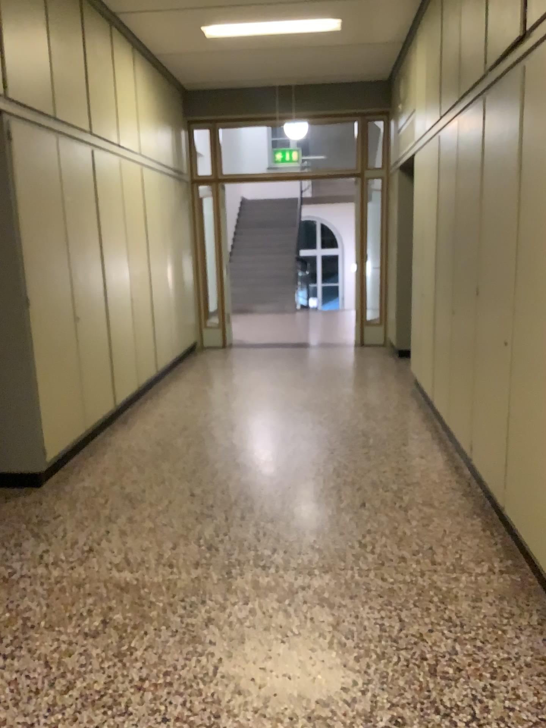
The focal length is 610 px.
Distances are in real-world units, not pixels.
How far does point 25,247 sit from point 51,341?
24.4 inches

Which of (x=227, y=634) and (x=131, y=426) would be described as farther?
(x=131, y=426)

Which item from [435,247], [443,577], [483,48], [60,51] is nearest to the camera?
[443,577]

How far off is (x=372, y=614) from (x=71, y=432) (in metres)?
2.53

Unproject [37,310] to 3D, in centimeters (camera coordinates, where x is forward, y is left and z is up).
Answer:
(363, 140, 27)

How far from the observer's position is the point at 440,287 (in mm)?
4344

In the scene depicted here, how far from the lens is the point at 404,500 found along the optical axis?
340 cm

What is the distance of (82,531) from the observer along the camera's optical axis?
10.3 feet

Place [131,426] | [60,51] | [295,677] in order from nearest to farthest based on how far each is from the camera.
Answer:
[295,677] → [60,51] → [131,426]

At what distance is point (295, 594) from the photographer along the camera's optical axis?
256 centimetres

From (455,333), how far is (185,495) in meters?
1.96

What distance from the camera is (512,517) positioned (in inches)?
114

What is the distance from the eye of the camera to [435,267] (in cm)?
456

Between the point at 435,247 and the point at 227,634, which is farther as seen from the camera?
the point at 435,247

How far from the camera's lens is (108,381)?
4828mm

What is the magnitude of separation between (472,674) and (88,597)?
1540 mm

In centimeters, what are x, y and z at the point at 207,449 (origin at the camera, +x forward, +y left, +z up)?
(434, 46, -66)

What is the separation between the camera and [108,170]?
4855 mm

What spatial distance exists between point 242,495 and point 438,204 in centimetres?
253

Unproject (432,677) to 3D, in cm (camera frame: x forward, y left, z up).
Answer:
(207, -54, -109)

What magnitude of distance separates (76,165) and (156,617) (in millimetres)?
3142

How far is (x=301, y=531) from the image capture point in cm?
309

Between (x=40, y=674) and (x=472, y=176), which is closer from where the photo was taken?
(x=40, y=674)
